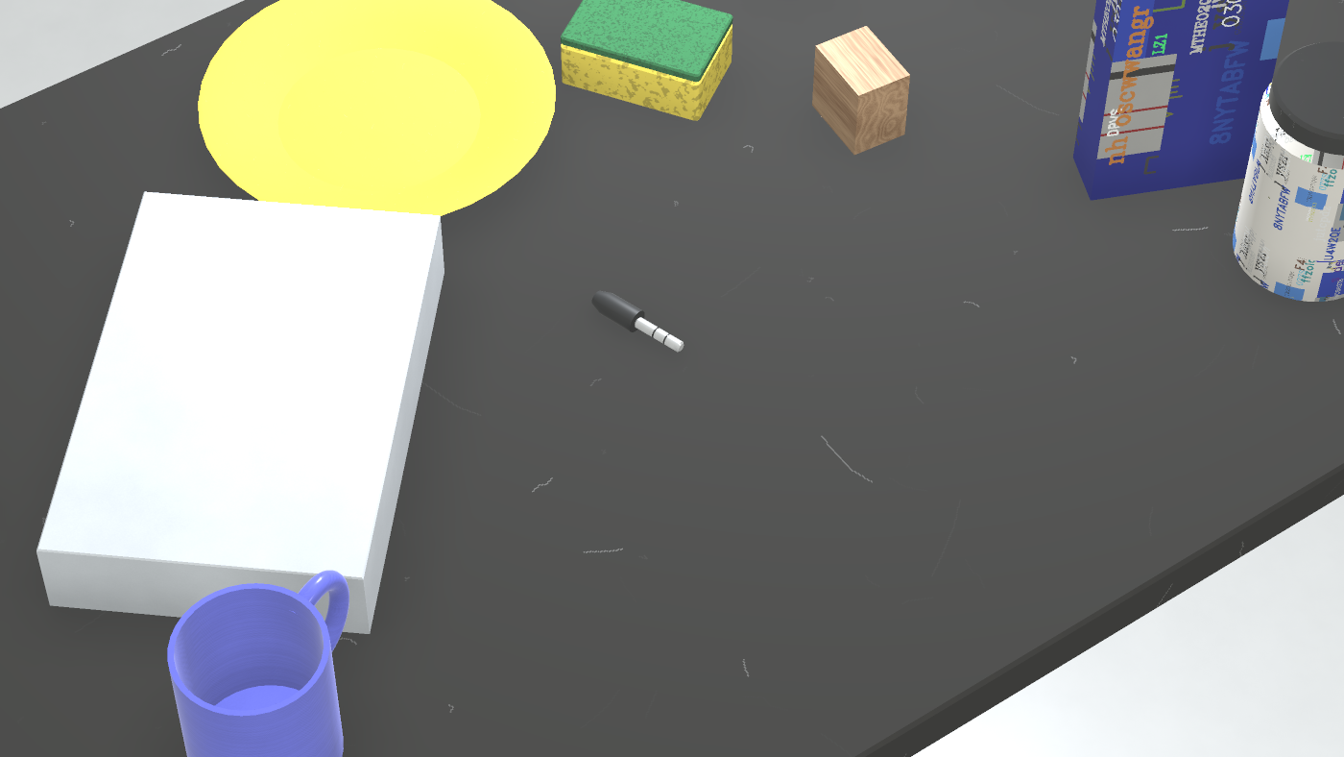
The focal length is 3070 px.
Question: Please report the distance between the lens and the box at (x=246, y=405). (in metres) Roughly is fine.
Answer: 1.6 metres

Question: What's the depth of the sponge at (x=648, y=53) in this frame? (in metres) Roughly is fine.
Answer: 1.7 metres

Question: Need depth of the spot at (x=287, y=462) from the camera. (in metres) Roughly is fine.
Answer: 1.5 metres

Question: Range to the spot at (x=340, y=98)? (in metres) Roughly is fine.
Answer: 1.8 metres

